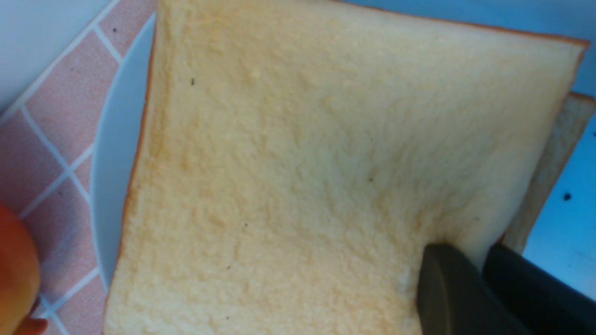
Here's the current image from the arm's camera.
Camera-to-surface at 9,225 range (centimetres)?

16.5 centimetres

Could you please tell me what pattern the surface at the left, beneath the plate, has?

Pinkish squares with pale grid lines

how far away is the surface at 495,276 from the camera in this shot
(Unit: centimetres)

10.2 centimetres

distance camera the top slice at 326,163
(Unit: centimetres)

11.5 centimetres

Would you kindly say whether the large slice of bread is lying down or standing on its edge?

The large slice of bread is lying down.

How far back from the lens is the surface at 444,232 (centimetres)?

11.1 centimetres

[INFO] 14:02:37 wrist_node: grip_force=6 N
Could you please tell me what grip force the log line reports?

The log line reports a grip force of 6 N.

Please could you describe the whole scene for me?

A large, pale slice of bread with a thin brown crust fills much of the view, with what looks like another slice partly showing beneath it on a pale bluish plate. Dark gripper fingers reach in at the lower right, touching or close to the bread. A rounded orange object is partly visible at the left edge, and a pinkish tiled surface shows behind the plate.

